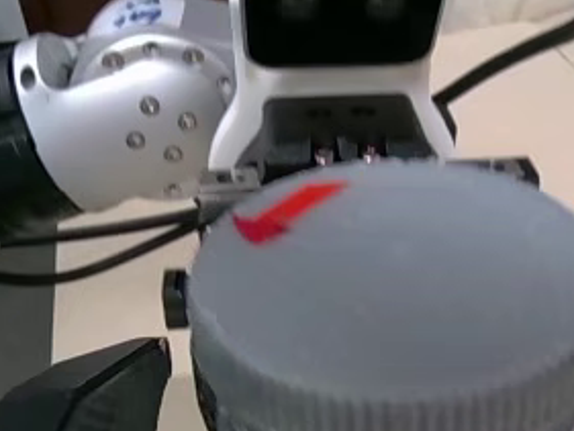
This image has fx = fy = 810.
farther from viewpoint the surface at x=131, y=162 vs the surface at x=97, y=370 ... the surface at x=131, y=162
the surface at x=74, y=391 depth (from camera) ... 8 cm
real distance the surface at x=380, y=346 to the surface at x=131, y=162 ... 19 cm
measured depth of the surface at x=321, y=409 ... 7 cm
sensor-to-surface at x=521, y=242 distance ... 9 cm
the surface at x=521, y=242 to the surface at x=321, y=409 straight line ... 3 cm
the surface at x=380, y=346 z distance from camera ... 8 cm
